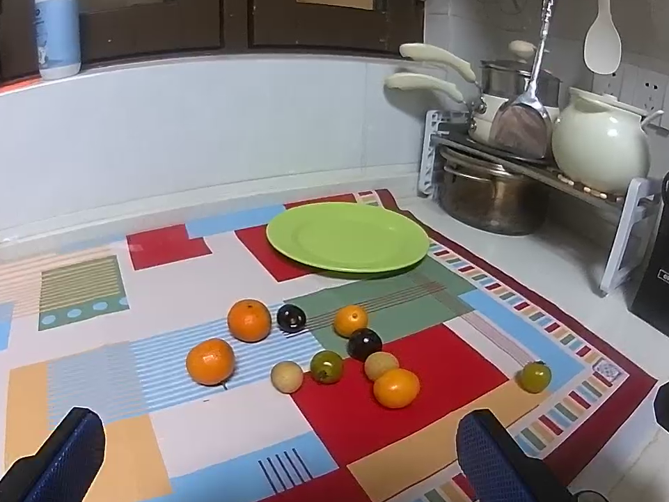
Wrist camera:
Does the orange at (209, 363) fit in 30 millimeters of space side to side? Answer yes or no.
No.
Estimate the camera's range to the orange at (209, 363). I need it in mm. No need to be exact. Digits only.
333
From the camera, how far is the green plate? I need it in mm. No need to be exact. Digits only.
589
